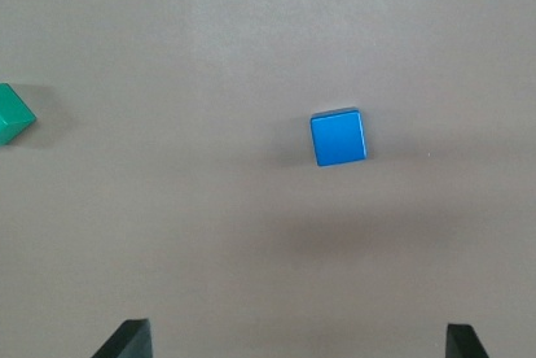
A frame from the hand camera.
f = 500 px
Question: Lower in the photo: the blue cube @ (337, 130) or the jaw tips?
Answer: In the photo, the jaw tips appear lower than the blue cube @ (337, 130).

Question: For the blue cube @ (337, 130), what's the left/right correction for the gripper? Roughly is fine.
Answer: 15 millimetres right to line up with the blue cube @ (337, 130).

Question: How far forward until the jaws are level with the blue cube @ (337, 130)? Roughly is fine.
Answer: 338 millimetres in the pointing direction.

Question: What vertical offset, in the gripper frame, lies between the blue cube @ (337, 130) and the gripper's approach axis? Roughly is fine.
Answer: Move 42 millimetres up.

